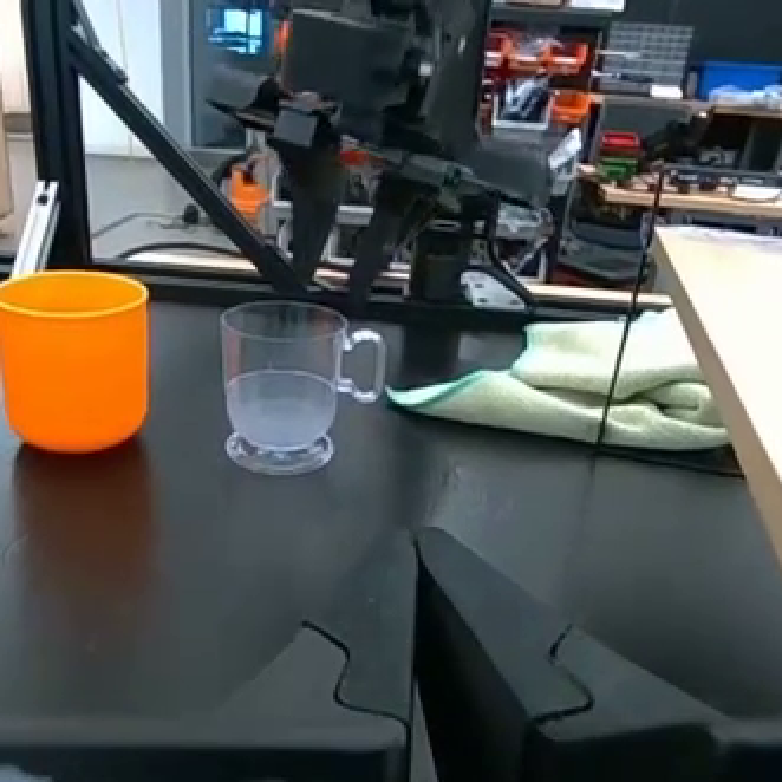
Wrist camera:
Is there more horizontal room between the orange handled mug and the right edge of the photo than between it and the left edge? Yes
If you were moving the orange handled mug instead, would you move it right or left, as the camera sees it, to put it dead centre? Right
